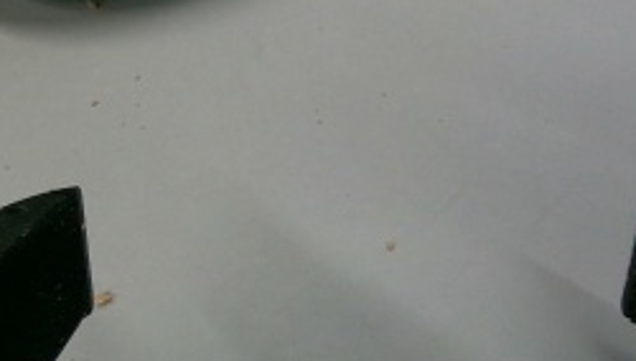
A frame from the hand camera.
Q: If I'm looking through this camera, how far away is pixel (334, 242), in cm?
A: approximately 13.0cm
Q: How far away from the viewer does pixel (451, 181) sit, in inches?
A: approximately 5.3in
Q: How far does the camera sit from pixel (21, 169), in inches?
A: approximately 6.3in
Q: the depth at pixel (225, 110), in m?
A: approximately 0.160m
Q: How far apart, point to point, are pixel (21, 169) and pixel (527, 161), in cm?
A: approximately 14.0cm
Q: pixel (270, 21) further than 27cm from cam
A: no
